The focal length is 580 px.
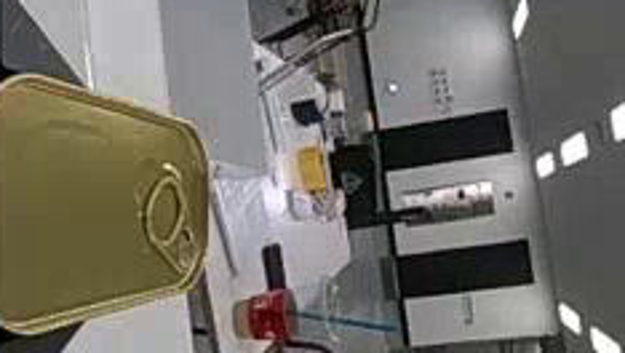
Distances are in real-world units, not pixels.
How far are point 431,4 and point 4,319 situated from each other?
8178 millimetres

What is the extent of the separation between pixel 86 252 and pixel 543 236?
26.704 ft

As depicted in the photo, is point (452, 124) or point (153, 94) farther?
point (452, 124)

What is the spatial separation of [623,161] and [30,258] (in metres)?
5.589

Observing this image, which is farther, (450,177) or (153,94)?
(450,177)

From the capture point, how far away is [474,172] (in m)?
7.694

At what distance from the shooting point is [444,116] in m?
7.662

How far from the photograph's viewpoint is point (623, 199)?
5060 mm

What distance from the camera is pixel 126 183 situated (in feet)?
0.501

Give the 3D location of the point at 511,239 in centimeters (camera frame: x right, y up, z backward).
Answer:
(267.2, -84.8, -769.9)

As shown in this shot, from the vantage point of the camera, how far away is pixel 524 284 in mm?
7642

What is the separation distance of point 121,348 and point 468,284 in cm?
777.4

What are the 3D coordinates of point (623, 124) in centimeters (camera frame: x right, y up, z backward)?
(263.9, 44.0, -486.7)

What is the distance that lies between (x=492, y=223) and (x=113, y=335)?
779.4 centimetres

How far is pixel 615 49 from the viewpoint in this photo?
4.827 metres

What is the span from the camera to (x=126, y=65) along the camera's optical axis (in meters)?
0.487

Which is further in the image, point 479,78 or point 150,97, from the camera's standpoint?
point 479,78

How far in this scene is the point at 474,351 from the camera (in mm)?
7806

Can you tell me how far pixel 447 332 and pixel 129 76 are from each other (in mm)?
7930

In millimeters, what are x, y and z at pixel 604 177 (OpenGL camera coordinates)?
(2785, -15, -5452)

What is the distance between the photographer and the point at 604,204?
5.506 meters
